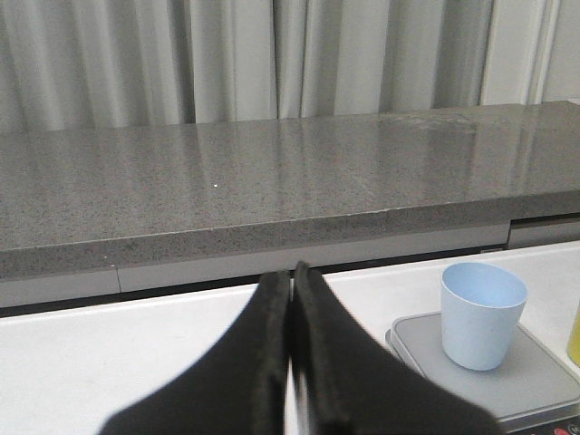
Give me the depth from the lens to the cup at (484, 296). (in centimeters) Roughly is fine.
45 centimeters.

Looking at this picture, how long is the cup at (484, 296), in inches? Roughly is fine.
4 inches.

